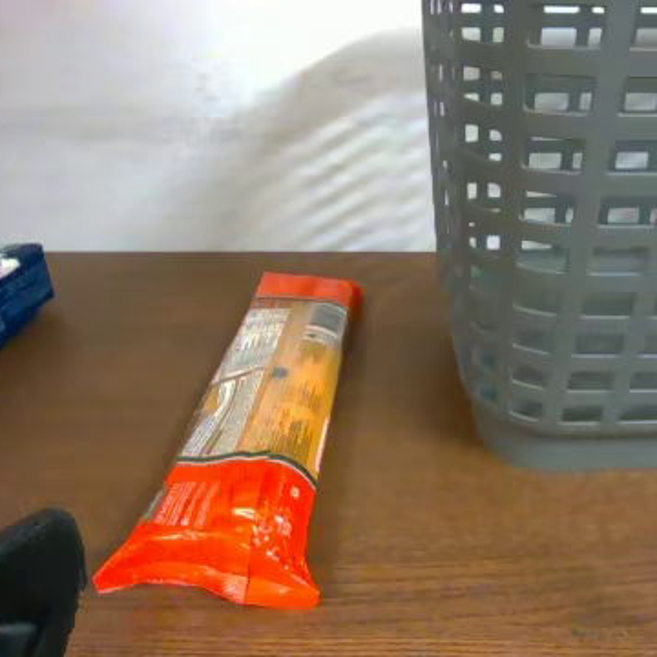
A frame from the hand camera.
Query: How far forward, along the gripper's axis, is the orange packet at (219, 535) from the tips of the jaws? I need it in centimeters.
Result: 13 cm
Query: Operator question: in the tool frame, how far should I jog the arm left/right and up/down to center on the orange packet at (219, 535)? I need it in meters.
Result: left by 0.08 m, down by 0.13 m
